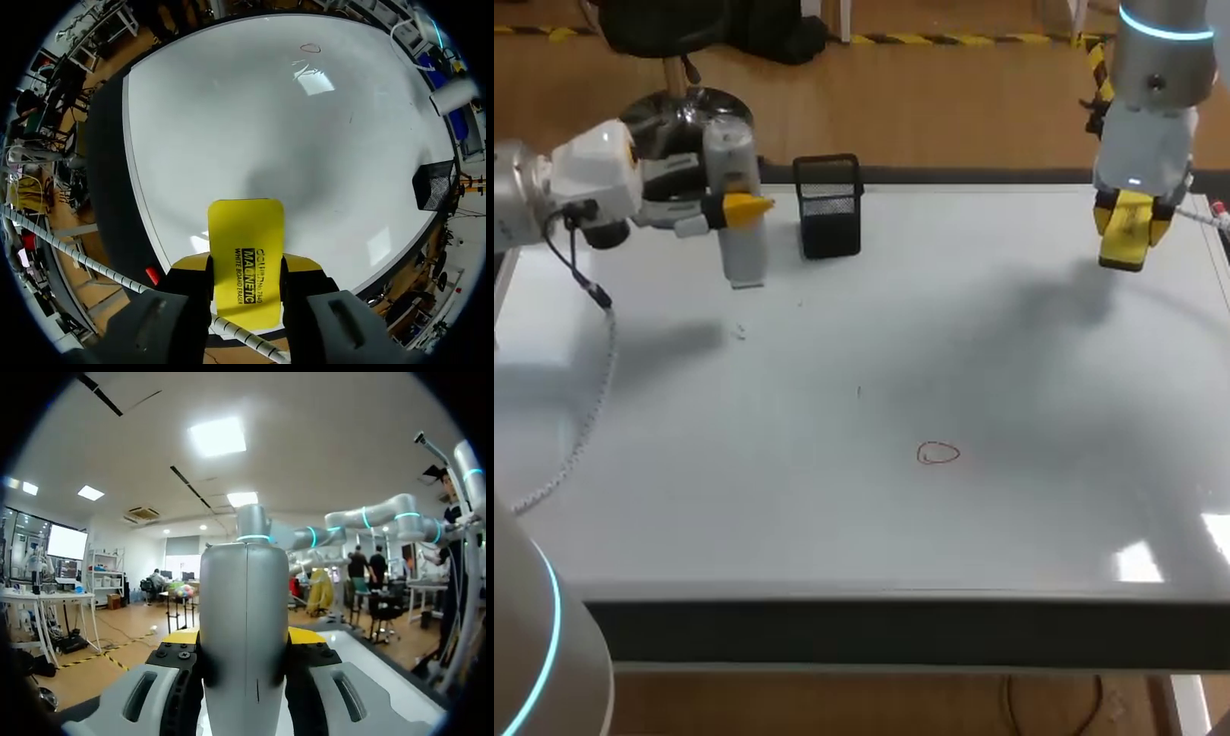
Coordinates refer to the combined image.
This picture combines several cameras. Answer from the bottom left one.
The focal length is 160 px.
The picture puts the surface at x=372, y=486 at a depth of seven feet.
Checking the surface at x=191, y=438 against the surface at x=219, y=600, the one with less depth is the surface at x=219, y=600.
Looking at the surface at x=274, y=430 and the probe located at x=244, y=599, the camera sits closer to the probe located at x=244, y=599.
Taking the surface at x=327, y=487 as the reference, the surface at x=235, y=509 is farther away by four feet.
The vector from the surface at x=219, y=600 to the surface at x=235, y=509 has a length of thirteen feet.
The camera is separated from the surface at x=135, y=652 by five feet.
